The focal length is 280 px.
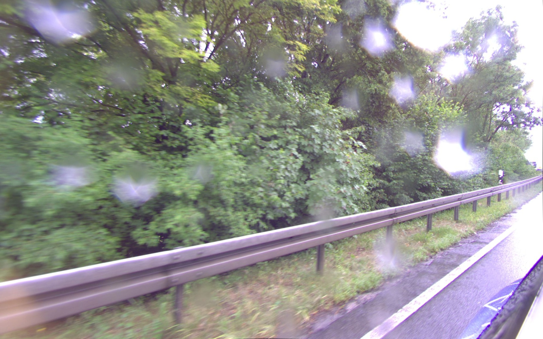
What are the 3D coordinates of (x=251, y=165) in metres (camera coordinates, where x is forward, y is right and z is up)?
(4.23, -0.25, 0.00)

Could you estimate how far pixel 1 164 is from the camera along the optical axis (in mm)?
2890

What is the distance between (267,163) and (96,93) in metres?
3.32

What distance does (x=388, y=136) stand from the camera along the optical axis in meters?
9.27

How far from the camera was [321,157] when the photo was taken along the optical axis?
621 cm

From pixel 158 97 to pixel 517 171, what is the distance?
1133 inches

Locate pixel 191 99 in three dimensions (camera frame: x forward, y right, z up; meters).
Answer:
(7.06, -1.92, 1.63)

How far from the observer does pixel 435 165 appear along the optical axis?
32.0ft

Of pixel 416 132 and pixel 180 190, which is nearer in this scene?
pixel 180 190

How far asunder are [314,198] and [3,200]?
419cm

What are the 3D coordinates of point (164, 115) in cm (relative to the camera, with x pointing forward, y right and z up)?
(597, -221, 103)

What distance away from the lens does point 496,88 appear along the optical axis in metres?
17.7

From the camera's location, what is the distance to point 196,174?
366 cm

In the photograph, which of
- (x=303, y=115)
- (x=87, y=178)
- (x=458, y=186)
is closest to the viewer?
(x=87, y=178)

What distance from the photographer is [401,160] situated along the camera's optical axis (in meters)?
9.37

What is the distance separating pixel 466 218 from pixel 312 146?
4994 mm

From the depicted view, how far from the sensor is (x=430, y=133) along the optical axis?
1023cm

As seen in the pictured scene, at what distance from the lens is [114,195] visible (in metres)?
3.70

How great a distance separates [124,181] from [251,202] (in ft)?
6.76

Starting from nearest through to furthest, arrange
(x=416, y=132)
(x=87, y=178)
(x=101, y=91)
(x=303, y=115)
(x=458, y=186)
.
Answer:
1. (x=87, y=178)
2. (x=101, y=91)
3. (x=303, y=115)
4. (x=416, y=132)
5. (x=458, y=186)

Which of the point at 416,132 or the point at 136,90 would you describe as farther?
the point at 416,132

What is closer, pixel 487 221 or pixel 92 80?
pixel 92 80

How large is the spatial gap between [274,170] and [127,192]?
7.17 ft
